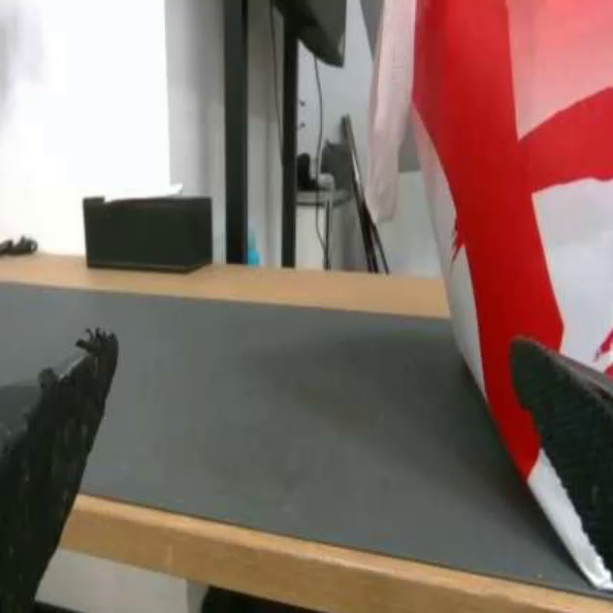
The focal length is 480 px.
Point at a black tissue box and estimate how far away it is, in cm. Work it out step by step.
Pixel: (147, 233)
Endpoints: (84, 236), (211, 233)
Span in pixels = √((211 - 84)² + (236 - 233)²) = 127 px
Actual span ≈ 22.7 cm
Distance from the camera = focal length × actual span / span in pixels = 480 × 22.7 / 127 = 85.8 cm
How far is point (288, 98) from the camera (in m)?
1.457
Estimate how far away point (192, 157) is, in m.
1.032
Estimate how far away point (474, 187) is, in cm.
25.5
